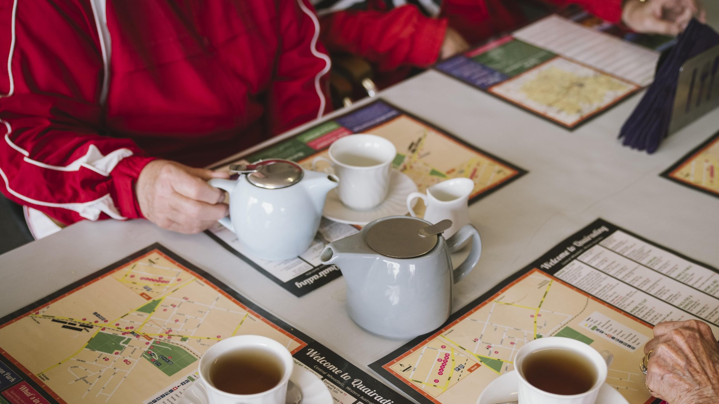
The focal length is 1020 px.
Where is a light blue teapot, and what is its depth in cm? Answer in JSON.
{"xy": [401, 273], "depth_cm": 95.7}
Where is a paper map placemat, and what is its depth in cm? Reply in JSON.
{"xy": [596, 315], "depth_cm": 104.3}
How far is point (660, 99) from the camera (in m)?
1.308
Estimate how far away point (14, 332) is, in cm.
100.3
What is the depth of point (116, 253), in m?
1.107
